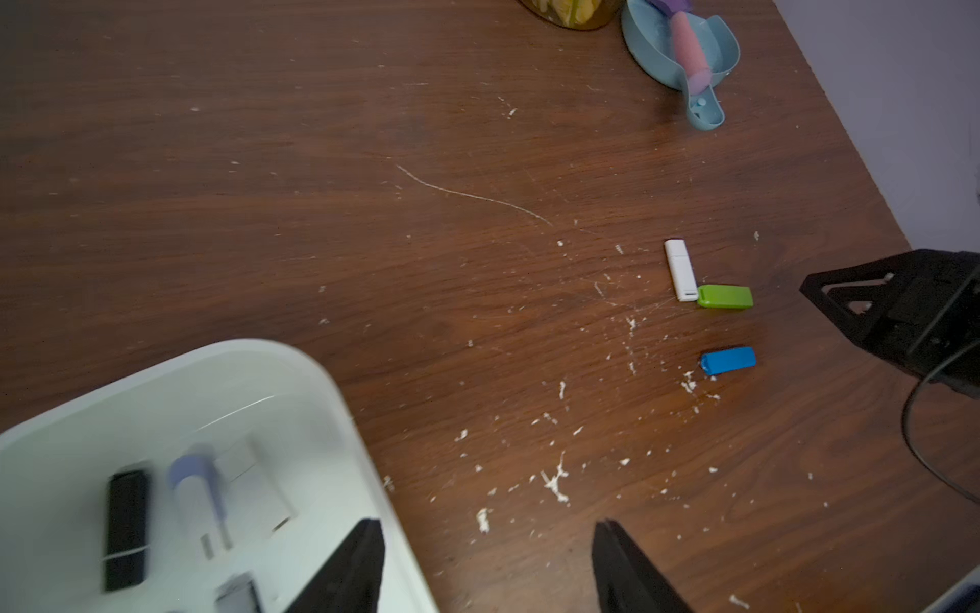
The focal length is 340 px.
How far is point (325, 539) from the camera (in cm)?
21.2
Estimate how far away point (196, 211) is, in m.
0.249
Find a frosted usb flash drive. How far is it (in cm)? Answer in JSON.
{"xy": [685, 286], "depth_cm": 32.0}
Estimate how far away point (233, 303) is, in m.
0.238
